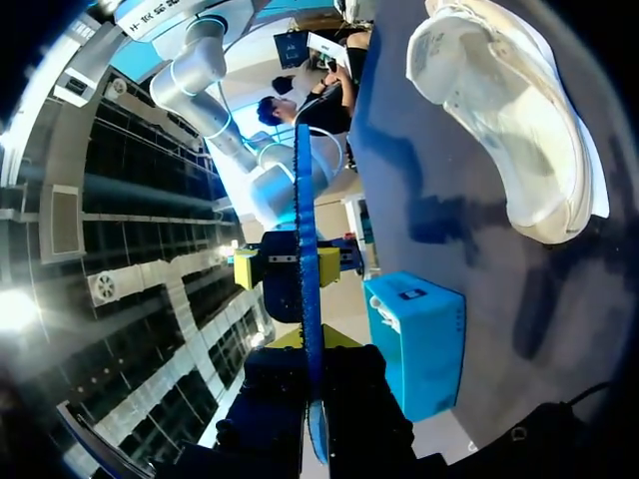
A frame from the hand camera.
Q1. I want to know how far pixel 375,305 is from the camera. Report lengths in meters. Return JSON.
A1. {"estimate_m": 0.614}

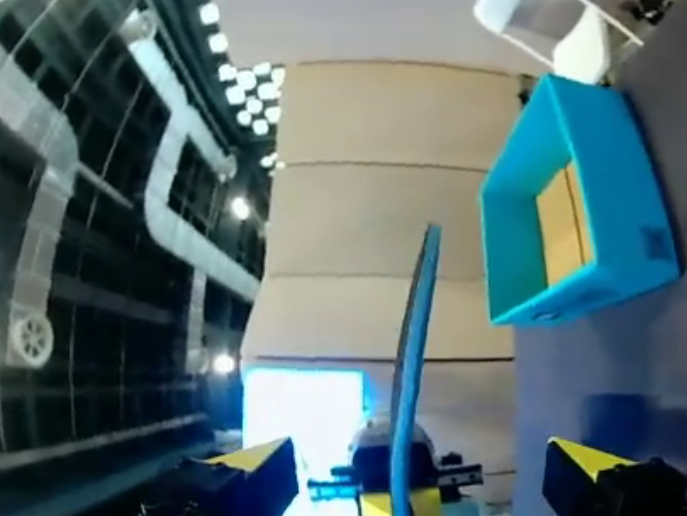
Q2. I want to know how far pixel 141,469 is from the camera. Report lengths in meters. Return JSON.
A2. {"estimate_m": 4.041}

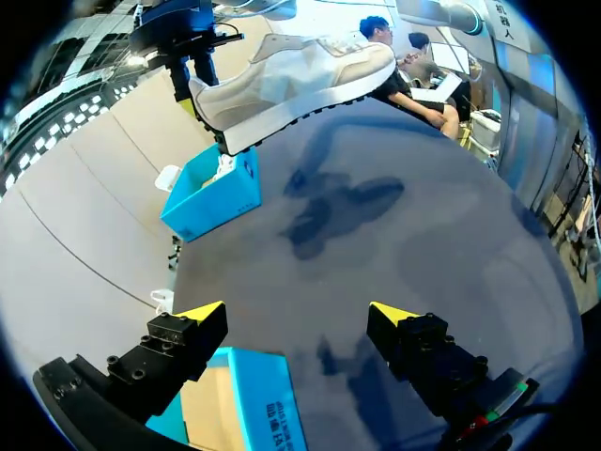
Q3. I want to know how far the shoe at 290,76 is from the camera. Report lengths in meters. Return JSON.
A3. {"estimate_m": 0.164}

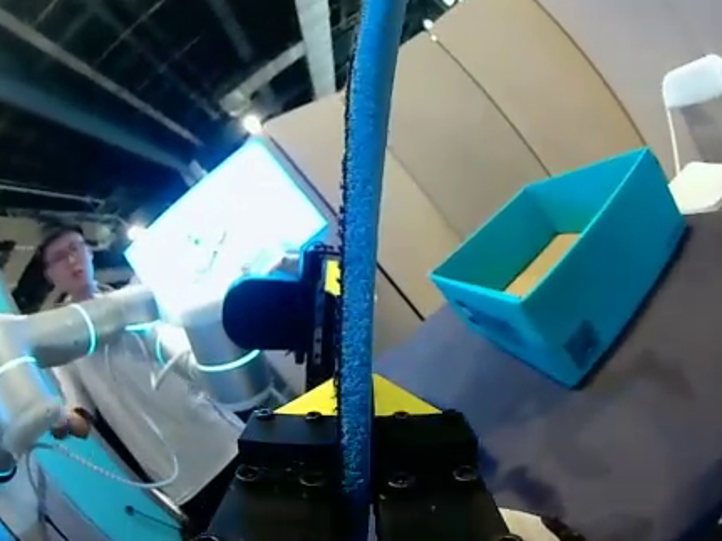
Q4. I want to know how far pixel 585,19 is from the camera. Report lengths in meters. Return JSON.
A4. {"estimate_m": 1.080}

